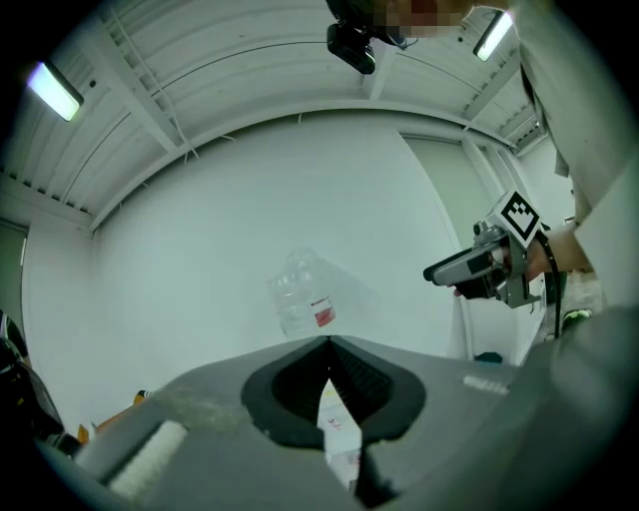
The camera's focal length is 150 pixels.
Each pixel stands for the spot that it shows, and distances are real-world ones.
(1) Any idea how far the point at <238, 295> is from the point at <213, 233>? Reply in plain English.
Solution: It's about 19.3 inches.
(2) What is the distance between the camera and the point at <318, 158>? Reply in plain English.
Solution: 40.3 inches from the camera.
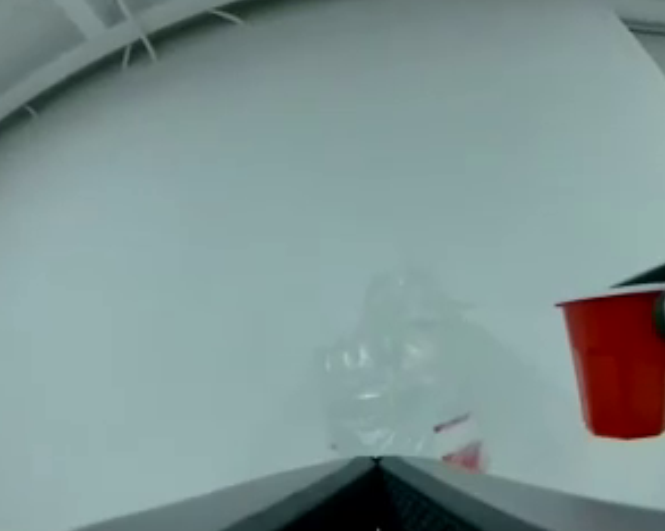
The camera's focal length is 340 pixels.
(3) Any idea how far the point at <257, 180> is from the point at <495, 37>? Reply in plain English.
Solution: It's about 36.6 inches.
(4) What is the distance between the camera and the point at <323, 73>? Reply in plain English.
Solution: 40.9 inches from the camera.
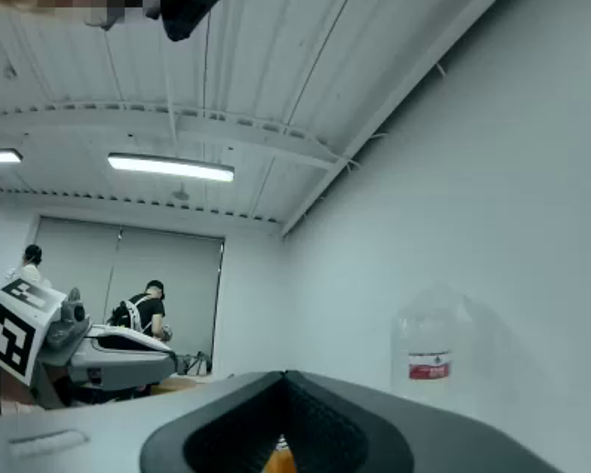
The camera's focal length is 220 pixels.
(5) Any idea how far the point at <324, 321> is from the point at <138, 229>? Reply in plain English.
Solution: It's about 126.3 inches.
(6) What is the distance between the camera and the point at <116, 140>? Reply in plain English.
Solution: 70.6 inches from the camera.
